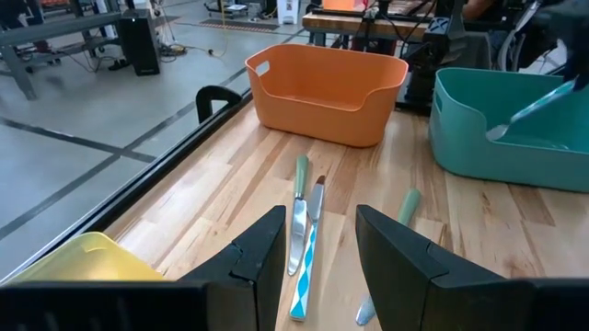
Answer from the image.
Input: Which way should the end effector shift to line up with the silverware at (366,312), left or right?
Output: Right
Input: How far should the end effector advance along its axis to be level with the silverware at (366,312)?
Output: 13 cm
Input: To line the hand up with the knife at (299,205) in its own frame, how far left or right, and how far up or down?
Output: Left: 1 cm, down: 13 cm
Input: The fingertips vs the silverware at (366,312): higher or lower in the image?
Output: Higher
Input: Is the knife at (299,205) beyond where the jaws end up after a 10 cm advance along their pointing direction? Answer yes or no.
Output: Yes
